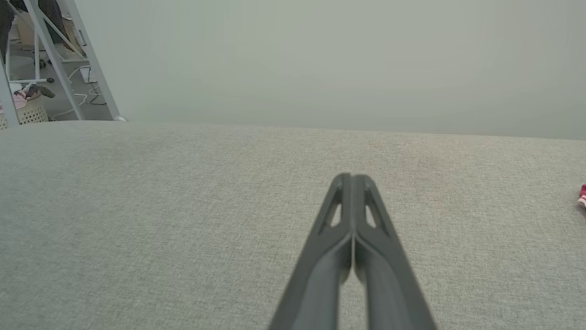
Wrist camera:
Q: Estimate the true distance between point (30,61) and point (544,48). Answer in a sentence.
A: Point (30,61) and point (544,48) sit about 308.9 cm from each other.
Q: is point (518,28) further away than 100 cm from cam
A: No
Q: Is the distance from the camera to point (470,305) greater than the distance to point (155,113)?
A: No
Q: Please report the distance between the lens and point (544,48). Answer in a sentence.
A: The distance between the lens and point (544,48) is 49.8 cm.
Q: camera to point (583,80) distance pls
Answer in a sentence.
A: From the viewpoint of this photo, point (583,80) is 50.2 cm away.
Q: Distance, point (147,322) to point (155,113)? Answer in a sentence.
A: The distance of point (147,322) from point (155,113) is about 70.7 cm.
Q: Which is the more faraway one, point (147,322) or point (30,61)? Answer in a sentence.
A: Between point (147,322) and point (30,61), the more distant from the lens is point (30,61).
